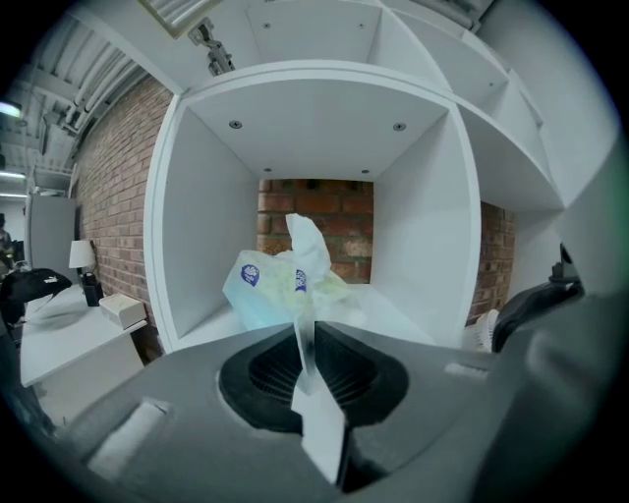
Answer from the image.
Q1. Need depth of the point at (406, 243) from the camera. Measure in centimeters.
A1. 18.6

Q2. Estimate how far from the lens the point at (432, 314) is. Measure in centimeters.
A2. 12.4

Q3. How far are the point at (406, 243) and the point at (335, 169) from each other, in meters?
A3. 0.177

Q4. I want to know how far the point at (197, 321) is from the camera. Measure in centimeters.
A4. 13.0

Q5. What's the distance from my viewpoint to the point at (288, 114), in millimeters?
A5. 122

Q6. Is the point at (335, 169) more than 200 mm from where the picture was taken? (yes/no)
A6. Yes

